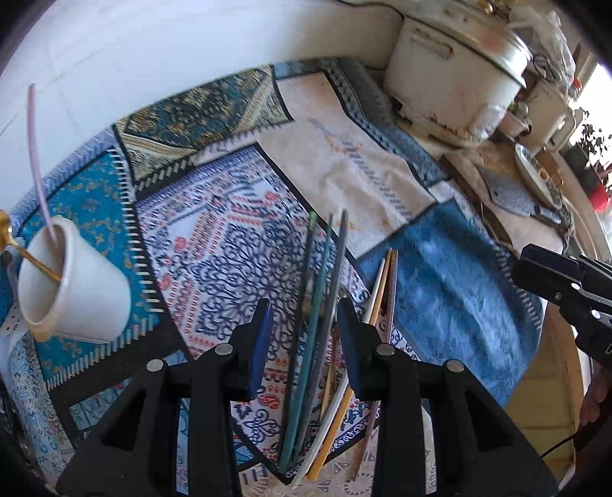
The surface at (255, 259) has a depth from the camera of 21.4cm.
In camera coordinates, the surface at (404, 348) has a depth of 19.3cm.
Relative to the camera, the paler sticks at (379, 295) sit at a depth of 21.0cm.
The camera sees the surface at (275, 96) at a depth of 30.7cm.
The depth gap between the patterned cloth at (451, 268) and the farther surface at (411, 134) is 11.7cm.
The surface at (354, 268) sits 22.0cm from the camera.
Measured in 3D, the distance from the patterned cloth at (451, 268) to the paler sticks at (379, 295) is 10.8cm.
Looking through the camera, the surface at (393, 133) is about 34.2cm away.
